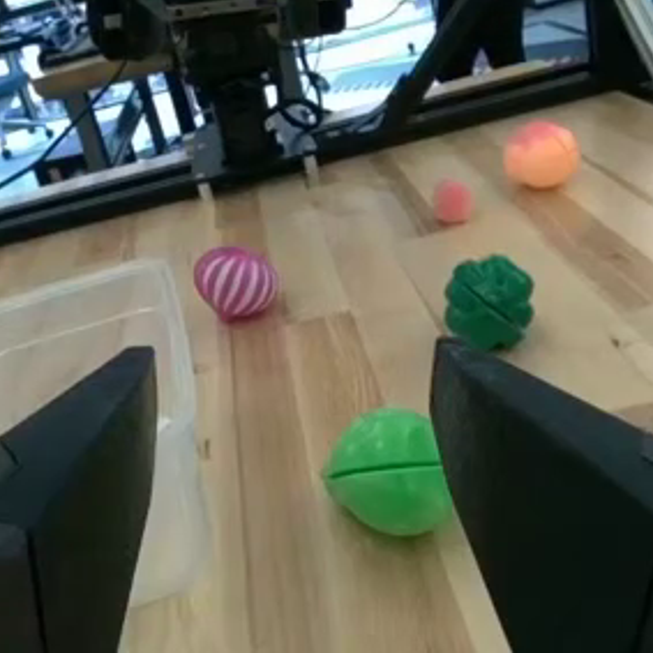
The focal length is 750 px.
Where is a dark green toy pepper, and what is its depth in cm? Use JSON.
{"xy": [492, 287], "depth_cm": 38.8}
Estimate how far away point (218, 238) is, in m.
0.647
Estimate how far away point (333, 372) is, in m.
0.424
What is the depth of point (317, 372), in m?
0.428
